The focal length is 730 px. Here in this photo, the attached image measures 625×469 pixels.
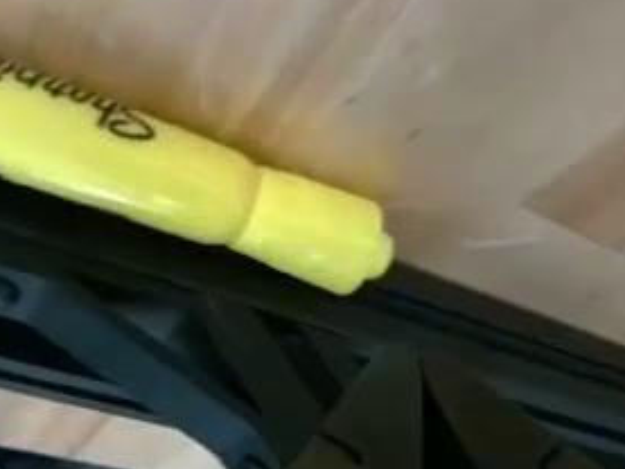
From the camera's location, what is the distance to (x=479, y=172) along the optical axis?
12.8 cm

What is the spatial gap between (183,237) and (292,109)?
2.9cm

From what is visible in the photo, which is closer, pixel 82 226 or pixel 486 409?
pixel 486 409

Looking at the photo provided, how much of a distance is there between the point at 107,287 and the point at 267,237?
1.09 inches

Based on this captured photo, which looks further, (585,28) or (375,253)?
(375,253)

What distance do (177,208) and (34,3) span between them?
35 millimetres

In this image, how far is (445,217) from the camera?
5.49 inches

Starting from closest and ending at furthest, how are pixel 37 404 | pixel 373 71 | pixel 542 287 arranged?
1. pixel 373 71
2. pixel 542 287
3. pixel 37 404

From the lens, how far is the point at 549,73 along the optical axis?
108 millimetres

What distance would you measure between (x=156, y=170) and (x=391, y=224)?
5.0 cm

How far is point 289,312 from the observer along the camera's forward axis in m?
0.132

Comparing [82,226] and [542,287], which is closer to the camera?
[82,226]

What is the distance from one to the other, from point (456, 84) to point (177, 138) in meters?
0.044

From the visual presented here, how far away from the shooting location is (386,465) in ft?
0.226

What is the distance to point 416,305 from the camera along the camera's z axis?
15.1 cm

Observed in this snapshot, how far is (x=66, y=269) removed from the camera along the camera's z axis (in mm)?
119

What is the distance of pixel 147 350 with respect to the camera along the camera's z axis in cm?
12.0

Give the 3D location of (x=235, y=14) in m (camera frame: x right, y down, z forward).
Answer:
(-0.011, -0.031, 0.104)

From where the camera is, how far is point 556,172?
0.415 ft

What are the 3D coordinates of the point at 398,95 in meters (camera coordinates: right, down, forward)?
(0.014, -0.022, 0.115)

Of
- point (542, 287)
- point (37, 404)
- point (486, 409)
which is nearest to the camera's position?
point (486, 409)

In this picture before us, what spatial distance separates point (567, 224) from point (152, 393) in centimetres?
8.3

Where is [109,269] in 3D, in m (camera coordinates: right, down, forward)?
(-0.033, 0.006, 0.121)
